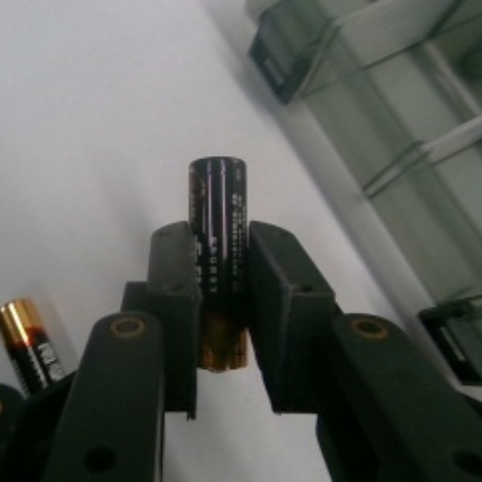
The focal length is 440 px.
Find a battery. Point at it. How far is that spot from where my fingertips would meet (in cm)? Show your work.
Where the fingertips would meet: pixel (212, 266), depth ≈ 11.2 cm
Battery: pixel (17, 320), depth ≈ 14.4 cm
Forward = object depth - fingertip depth = 14.4 - 11.2 = 3.2 cm
Right of the fingertips ≈ -6.2 cm
Down from the fingertips ≈ 2.0 cm
Distance = √(forward² + right² + down²) = √(3.2² + (-6.2)² + 2.0²) = 7.3 cm
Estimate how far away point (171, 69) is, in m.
0.18
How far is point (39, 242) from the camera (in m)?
0.16
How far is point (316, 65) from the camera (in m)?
0.15
